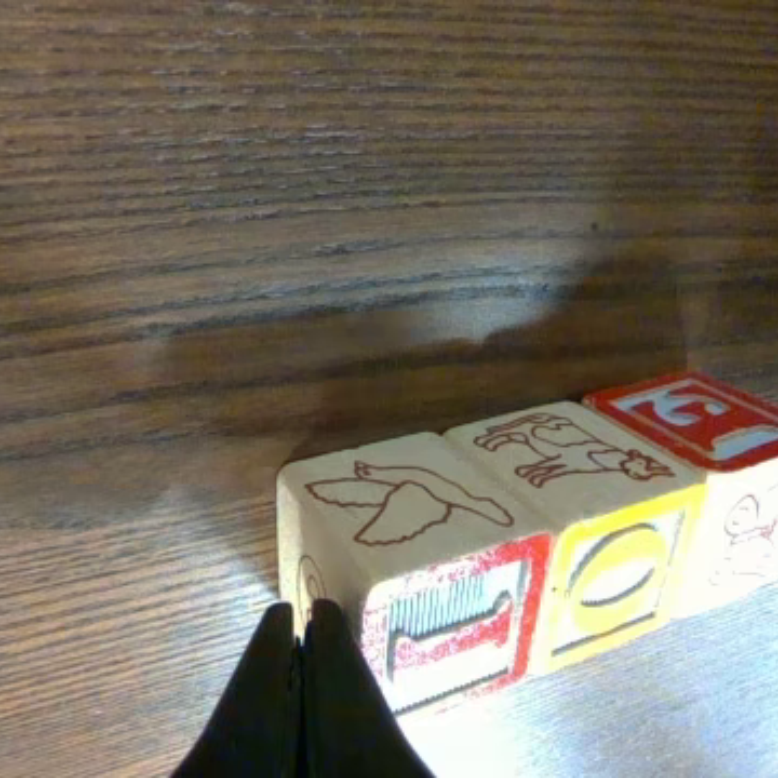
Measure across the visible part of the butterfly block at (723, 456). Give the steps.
Real size ≈ 4.1 cm
Edge pixels: (688, 373), (774, 578)
Size in pixels = √((774 − 688)² + (578 − 373)²) = 222 px
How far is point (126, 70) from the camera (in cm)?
8.1
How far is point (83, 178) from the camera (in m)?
0.08
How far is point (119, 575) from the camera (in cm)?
10.9
